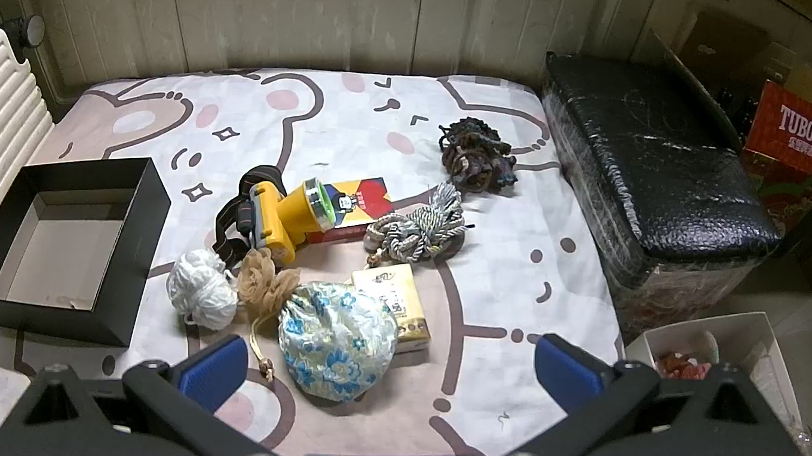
Input: Which edge should a side-to-side scan start from, left or right, if the white yarn ball @ (x=201, y=289) is meant to come after the blue floral pouch @ (x=337, y=332)?
Output: right
Input: Scanning this image right to left, as in Arabic, would you reach the white yarn ball @ (x=201, y=289) before or after the centre?
Output: after
